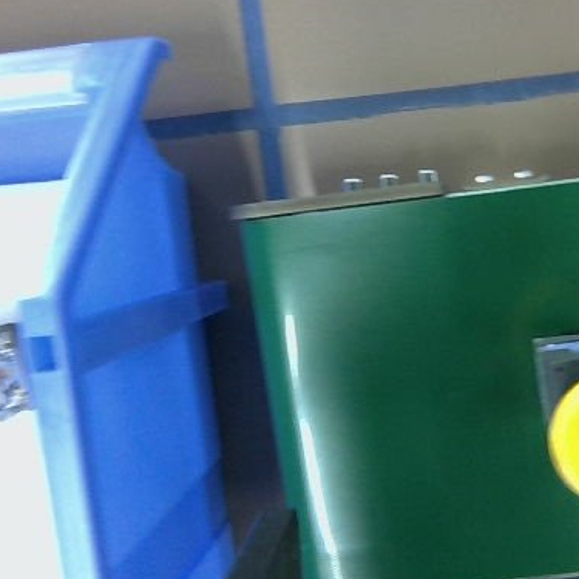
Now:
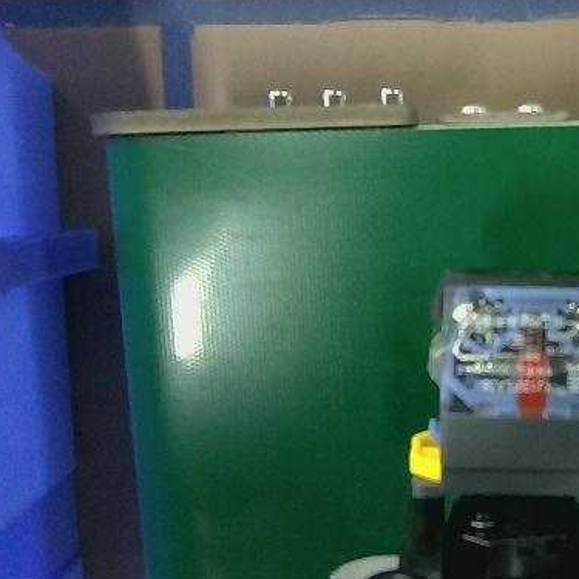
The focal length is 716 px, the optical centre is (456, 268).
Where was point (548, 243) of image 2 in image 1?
[542, 266]
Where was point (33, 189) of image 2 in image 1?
[180, 256]
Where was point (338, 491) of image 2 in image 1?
[413, 448]
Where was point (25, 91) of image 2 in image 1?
[171, 188]
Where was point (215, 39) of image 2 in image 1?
[296, 136]
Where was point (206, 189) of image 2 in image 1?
[309, 249]
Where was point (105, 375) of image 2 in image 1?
[235, 387]
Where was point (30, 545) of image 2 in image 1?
[197, 509]
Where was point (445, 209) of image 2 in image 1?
[469, 249]
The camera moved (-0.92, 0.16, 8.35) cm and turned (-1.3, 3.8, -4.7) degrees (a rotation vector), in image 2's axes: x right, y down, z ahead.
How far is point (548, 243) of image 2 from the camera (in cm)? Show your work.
Same point in image 1: (542, 266)
Lens distortion: small
With the camera's turn undone = (542, 266) rotated by (1.3, -3.8, 4.7) degrees = (495, 255)
Parallax in x = 495 − 548 = -53 px
Pixels from centre = 495 − 456 = 39 px
Depth = (focal length × move right − pixels from centre × move ahead) ÷ parallax = (716 × (-0.92) − 39 × 8.35) ÷ (-53) = (-658.72 − 325.65) ÷ (-53) = -984.37 ÷ (-53) = 18.6 cm
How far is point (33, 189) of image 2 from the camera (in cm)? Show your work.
Same point in image 1: (180, 256)
Lens distortion: small
With the camera's turn undone = (180, 256) rotated by (1.3, -3.8, 4.7) degrees = (126, 214)
Parallax in x = 126 − 33 = 93 px
Pixels from centre = 126 − 456 = -330 px
Depth = (focal length × move right − pixels from centre × move ahead) ÷ parallax = (716 × (-0.92) − (-330) × 8.35) ÷ 93 = (-658.72 − (-2755.5)) ÷ 93 = 2096.78 ÷ 93 = 22.5 cm
